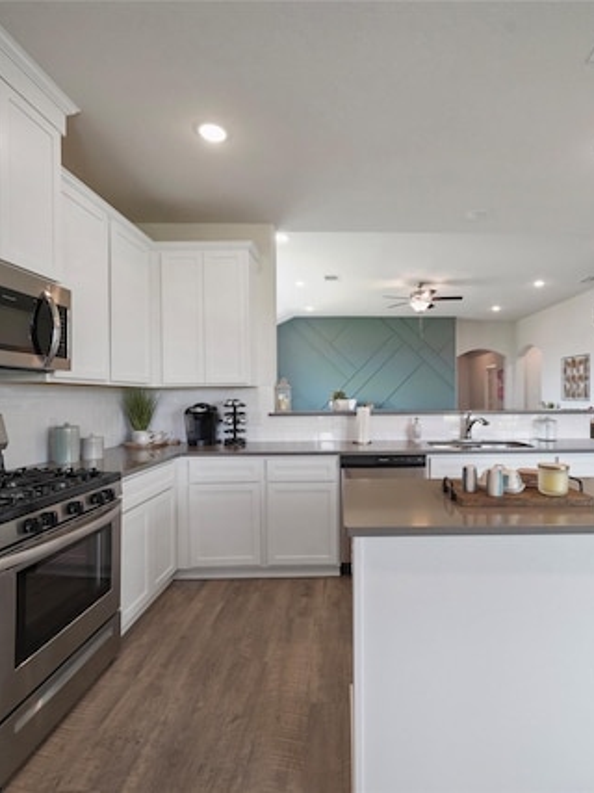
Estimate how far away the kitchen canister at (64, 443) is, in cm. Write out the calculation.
Edge pixels: (64, 423), (64, 468)
Physical size ~ 24.7 cm
Apparent size = 468 - 423 = 45 px
Focal length ~ 450 px
Depth = focal length * physical size / apparent size = 450 * 24.7 / 45 = 247.0 cm
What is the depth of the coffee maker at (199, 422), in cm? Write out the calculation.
Edge pixels: (201, 402), (201, 446)
Physical size ~ 33.1 cm
Apparent size = 446 - 402 = 44 px
Depth = focal length * physical size / apparent size = 450 * 33.1 / 44 = 338.5 cm
